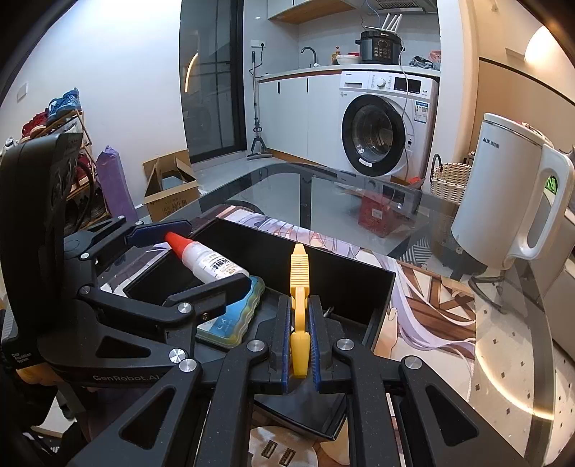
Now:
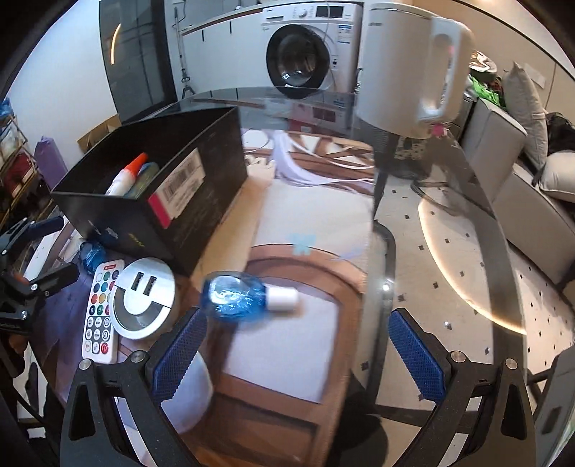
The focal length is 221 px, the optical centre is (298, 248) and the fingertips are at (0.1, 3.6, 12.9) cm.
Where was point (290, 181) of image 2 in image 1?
[412, 342]
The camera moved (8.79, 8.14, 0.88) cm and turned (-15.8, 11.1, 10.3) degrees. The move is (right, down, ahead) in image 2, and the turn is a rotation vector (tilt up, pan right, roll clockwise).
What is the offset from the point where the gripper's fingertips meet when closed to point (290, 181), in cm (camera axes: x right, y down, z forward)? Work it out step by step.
In image 1: (412, 342)
Lens distortion: too large to triangulate
Depth ≈ 20.1 cm
Right of the camera ≈ -0.8 cm
Down from the camera ≈ -6.3 cm
From the fingertips = (right, down, depth) − fingertips = (-0.8, -6.3, 20.1) − (0.1, 3.6, 12.9) = (-0.9, -9.9, 7.2) cm
If I closed now, would that point be between the fingertips? no
